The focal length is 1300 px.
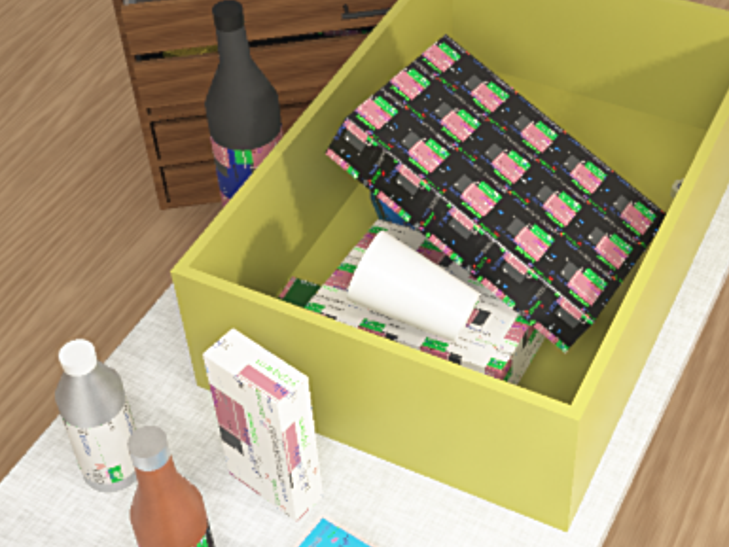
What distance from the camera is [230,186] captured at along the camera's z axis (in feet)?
4.560

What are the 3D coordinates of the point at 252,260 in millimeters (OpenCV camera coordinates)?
(-113, -14, 1326)

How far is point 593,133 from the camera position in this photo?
1.555 meters

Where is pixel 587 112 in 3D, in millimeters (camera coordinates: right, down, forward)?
(275, -198, 1582)

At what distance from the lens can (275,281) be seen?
4.565 feet

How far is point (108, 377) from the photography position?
1168mm

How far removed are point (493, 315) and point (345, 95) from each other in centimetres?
31.8

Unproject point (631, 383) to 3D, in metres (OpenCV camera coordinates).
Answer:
(0.261, 0.107, 1.267)

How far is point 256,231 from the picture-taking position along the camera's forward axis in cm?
131.3

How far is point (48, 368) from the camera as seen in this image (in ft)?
7.669

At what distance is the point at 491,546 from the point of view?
1.185 metres

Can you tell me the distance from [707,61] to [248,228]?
57.8cm

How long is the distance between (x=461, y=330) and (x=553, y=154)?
0.218 m

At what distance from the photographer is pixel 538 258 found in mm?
1200

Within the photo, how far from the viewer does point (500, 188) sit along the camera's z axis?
1.234 m
